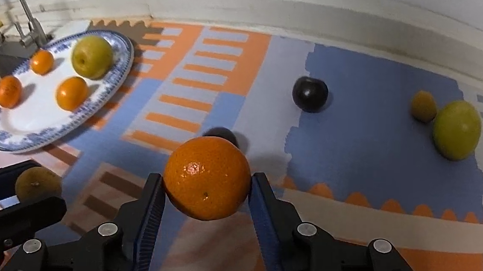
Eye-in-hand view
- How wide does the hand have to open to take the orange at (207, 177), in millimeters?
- It measures about 39 mm.
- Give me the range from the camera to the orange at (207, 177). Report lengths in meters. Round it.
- Around 0.11 m.
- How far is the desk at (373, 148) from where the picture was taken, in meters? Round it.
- That's 0.18 m.
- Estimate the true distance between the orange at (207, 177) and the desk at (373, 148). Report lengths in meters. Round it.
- approx 0.15 m
